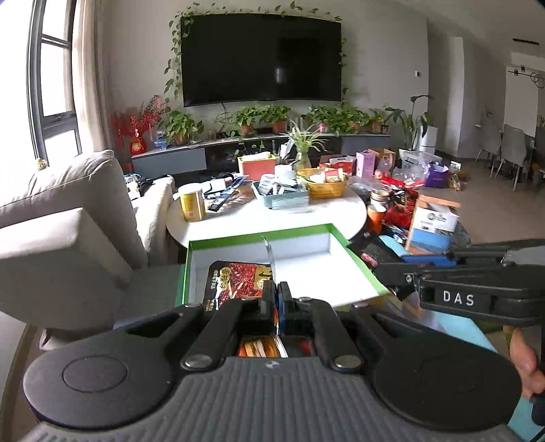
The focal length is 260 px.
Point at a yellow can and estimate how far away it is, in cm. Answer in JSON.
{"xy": [192, 206], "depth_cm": 84.2}
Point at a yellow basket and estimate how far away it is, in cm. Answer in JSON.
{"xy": [325, 185], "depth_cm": 96.5}
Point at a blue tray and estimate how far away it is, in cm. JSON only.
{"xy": [283, 199], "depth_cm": 88.7}
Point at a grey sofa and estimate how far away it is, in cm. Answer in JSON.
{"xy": [68, 211], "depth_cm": 33.4}
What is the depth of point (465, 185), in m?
2.480
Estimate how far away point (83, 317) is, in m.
0.526
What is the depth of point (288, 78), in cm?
219.1
